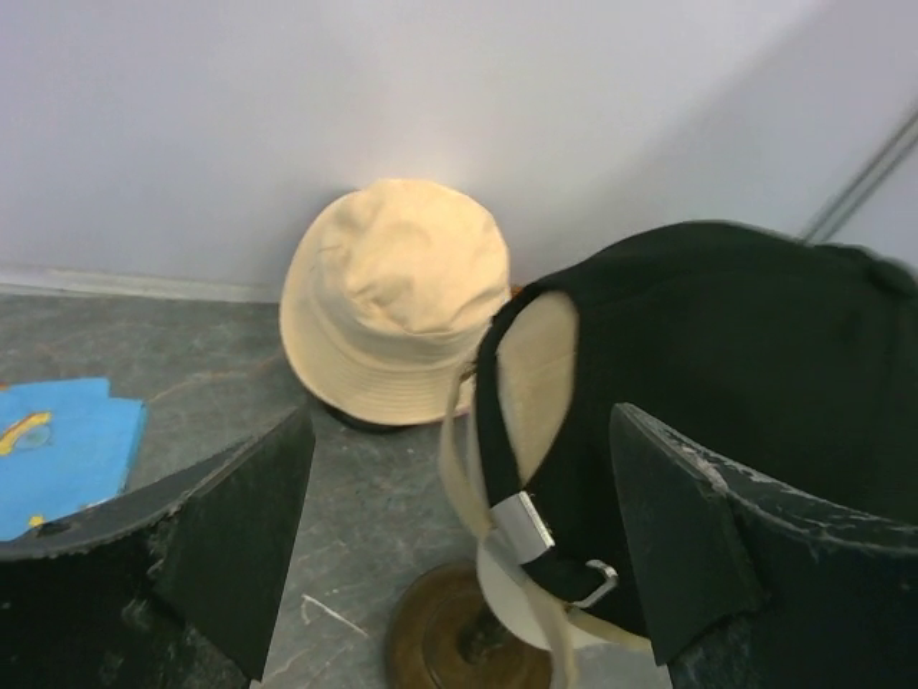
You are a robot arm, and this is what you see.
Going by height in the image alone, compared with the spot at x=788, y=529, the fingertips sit higher.
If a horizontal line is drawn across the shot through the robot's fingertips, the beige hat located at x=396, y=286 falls above it.
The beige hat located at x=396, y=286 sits 13 inches from the gripper's fingertips.
